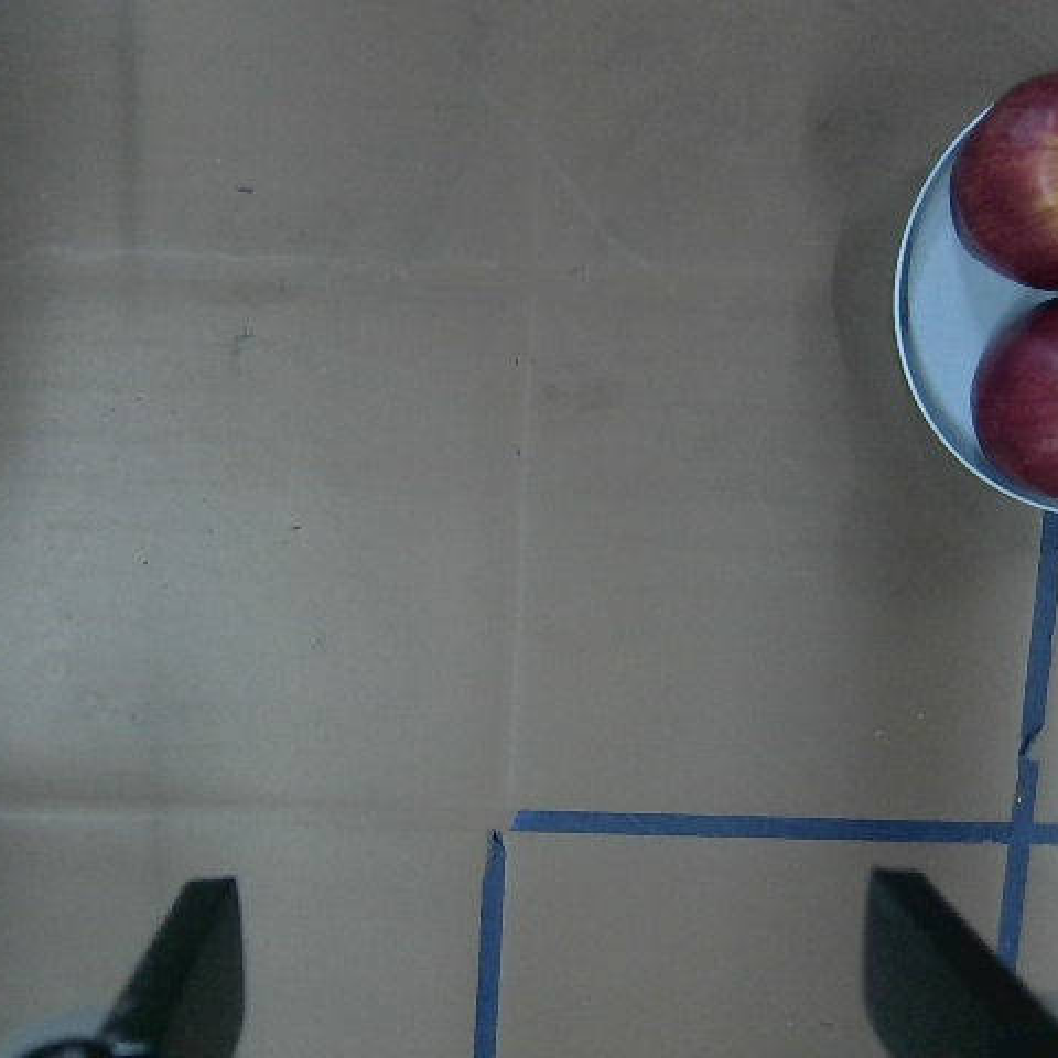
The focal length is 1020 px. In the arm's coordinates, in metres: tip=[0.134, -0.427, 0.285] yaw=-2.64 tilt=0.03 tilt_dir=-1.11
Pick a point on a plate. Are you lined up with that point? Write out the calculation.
Plate: at (955, 303)
Spot straight below the gripper: (501, 624)
Gap right in the picture ≈ 0.191 m
Gap up in the picture ≈ 0.134 m
Picture right, in the arm's axes = (cos(yaw), sin(yaw)) = (cos(-2.64), sin(-2.64)) = (-0.877, -0.481)
Picture up, in the arm's axes = (-sin(yaw), cos(yaw)) = (0.481, -0.877)
Move = gap right × picture right + gap up × picture up = 0.191 × (-0.877, -0.481) + 0.134 × (0.481, -0.877) = (-0.103, -0.209) m
Target = tip + move = (0.134, -0.427) + (-0.103, -0.209) = (0.031, -0.636) m
Length of the move = √((-0.103)² + (-0.209)²) = 0.233 m
Lined up (within 0.02 m)? 0.233 ≥ 0.02, so no
